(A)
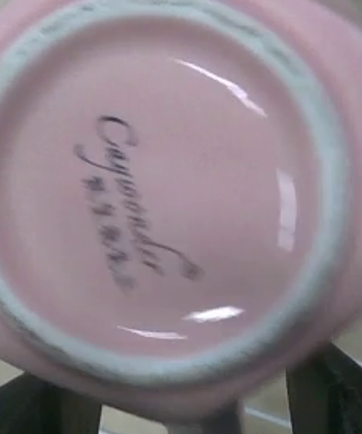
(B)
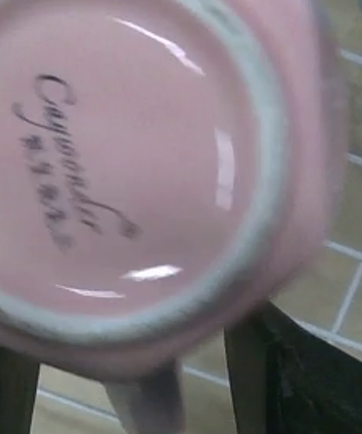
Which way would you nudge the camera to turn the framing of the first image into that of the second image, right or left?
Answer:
Right
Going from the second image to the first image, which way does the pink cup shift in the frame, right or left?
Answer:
Right
